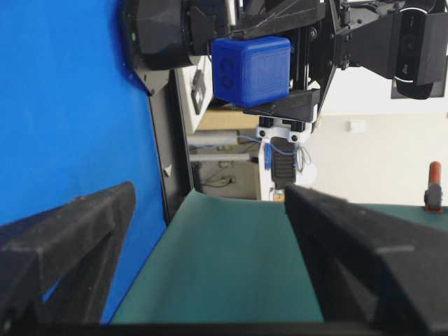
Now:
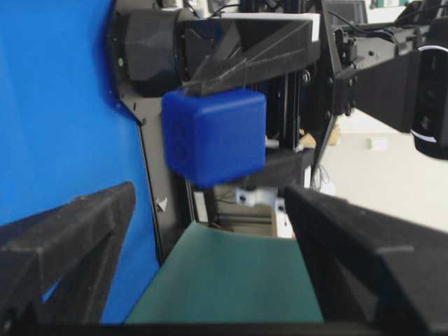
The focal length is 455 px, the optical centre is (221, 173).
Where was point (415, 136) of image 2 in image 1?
[397, 81]
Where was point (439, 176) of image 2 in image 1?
[416, 157]
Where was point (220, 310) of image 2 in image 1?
[224, 262]
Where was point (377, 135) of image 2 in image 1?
[356, 117]
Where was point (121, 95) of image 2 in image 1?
[134, 67]
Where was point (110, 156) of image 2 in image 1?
[125, 122]
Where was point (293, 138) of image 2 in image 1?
[304, 81]
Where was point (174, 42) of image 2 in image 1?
[182, 18]
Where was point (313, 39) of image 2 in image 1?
[321, 1]
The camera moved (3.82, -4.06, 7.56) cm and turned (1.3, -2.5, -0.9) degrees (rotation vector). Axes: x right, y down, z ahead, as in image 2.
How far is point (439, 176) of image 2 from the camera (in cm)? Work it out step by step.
Same point in image 1: (416, 157)
Lens distortion: small
With the camera's turn undone = (416, 157) rotated by (-1.3, 2.5, 0.9) degrees = (440, 170)
Shift in y = 170 - 176 = -6 px, too small to triangulate
Depth by eye ~ 288.1 cm
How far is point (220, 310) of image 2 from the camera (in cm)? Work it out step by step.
Same point in image 1: (224, 262)
Lens distortion: small
With the camera's turn undone = (224, 262) rotated by (-1.3, 2.5, 0.9) degrees = (242, 273)
Shift in y = 273 - 310 = -37 px
Pixels from centre = 273 - 173 = 100 px
Depth = (focal length * move down - pixels from centre * move ahead) / shift = (455 * (-4.06) - 100 * 7.56) / (-37) = (-1847.3 - 756) / (-37) = -2603.3 / (-37) = 70.4 cm
